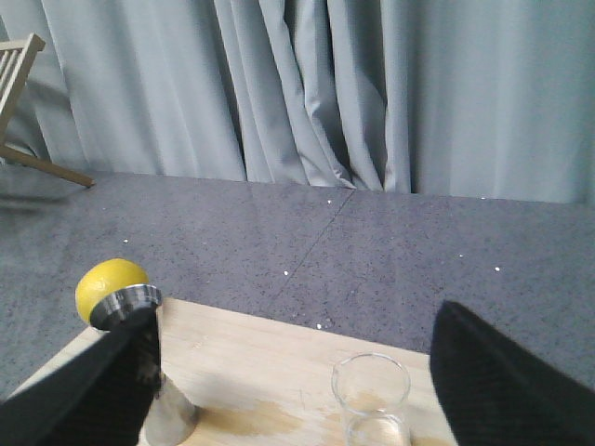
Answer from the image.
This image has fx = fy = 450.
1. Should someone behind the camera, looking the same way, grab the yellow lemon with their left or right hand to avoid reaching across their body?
left
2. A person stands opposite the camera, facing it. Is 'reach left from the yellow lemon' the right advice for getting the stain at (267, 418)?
yes
